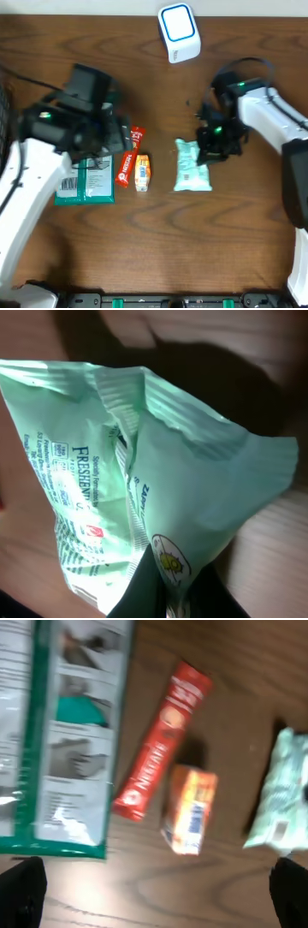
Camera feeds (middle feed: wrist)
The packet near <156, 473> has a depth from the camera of 7 centimeters.
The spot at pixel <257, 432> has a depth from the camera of 7 centimeters.
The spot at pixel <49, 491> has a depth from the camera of 10 centimeters.
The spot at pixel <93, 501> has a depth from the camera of 9 centimeters.
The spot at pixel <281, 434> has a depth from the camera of 7 centimeters.
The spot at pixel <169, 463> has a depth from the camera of 6 centimeters.
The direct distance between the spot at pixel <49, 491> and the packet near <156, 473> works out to 5 centimeters.
